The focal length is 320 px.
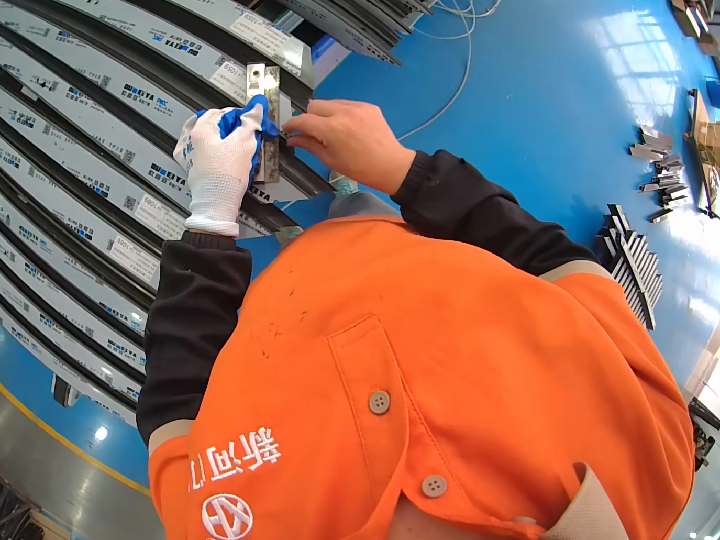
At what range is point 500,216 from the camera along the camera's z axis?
0.915ft

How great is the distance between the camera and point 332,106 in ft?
0.911

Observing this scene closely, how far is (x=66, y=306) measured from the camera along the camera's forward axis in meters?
0.315

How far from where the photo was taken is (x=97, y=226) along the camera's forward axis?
30.1cm

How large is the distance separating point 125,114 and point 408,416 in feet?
1.371

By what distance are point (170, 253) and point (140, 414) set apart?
0.505 feet

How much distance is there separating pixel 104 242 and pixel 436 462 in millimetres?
420

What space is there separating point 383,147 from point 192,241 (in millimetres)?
193

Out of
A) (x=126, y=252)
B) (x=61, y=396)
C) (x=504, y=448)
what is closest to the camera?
(x=504, y=448)

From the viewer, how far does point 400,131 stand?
3.884 ft

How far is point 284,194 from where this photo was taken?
1.130 ft

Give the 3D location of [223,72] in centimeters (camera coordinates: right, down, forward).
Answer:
(-14.6, -22.8, 28.8)

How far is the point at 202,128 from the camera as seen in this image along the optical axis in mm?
245

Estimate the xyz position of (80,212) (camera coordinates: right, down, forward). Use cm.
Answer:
(-35.3, -8.5, 28.8)

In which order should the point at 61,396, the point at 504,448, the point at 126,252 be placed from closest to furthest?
1. the point at 504,448
2. the point at 126,252
3. the point at 61,396

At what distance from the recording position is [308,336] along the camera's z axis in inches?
6.61

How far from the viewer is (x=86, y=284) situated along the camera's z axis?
312mm

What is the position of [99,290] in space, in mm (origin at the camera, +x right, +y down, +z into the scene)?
(-341, 19, 319)

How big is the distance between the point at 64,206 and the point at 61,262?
7.9cm

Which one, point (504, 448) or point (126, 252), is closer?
point (504, 448)

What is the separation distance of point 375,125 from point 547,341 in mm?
241
